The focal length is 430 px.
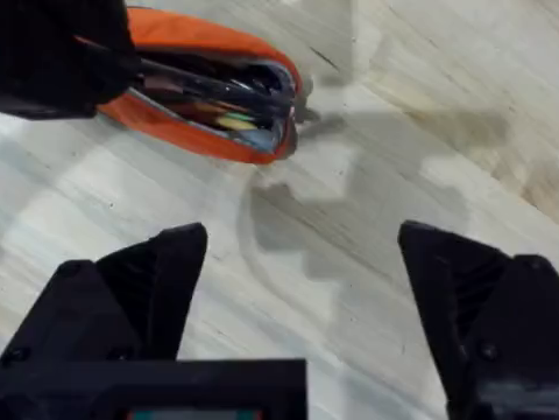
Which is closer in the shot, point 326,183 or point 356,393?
point 326,183

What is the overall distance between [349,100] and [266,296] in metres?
0.20

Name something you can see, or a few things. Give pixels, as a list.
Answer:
- pouch [202, 123]

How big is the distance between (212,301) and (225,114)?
0.603ft

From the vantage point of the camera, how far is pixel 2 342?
0.46 m

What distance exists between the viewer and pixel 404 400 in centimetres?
42.4

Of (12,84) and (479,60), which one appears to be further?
(479,60)

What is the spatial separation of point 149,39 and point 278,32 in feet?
0.41

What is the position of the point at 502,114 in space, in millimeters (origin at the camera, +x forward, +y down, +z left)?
(365, -84, -197)

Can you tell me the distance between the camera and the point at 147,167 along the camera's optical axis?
40.7cm

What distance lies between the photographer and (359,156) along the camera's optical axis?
0.39 meters

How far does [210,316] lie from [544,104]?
366 millimetres

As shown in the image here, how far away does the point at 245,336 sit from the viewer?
428mm

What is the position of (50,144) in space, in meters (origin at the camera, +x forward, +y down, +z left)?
(0.412, -0.062, 0.216)

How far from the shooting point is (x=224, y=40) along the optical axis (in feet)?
0.97

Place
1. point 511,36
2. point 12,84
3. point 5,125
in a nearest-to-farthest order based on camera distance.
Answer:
point 12,84 < point 511,36 < point 5,125

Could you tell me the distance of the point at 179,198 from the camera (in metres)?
0.41

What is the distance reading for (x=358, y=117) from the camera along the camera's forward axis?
1.241 ft
